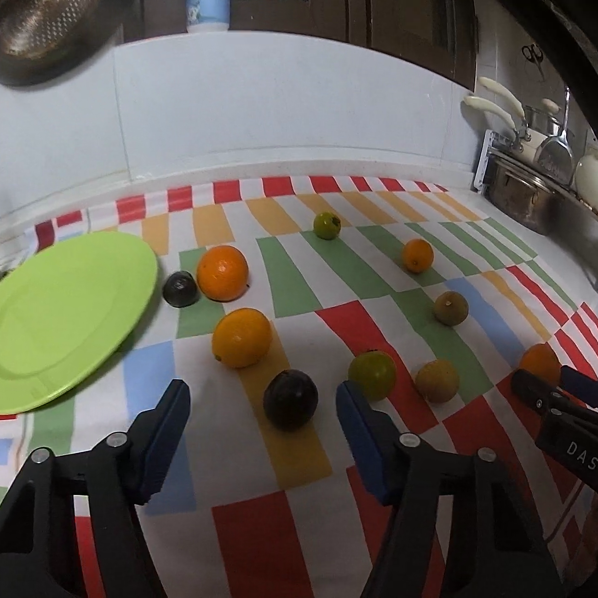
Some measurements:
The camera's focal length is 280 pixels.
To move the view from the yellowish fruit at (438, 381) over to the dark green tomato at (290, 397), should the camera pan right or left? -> left
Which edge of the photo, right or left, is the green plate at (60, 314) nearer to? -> left
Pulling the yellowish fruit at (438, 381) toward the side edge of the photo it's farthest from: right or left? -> left
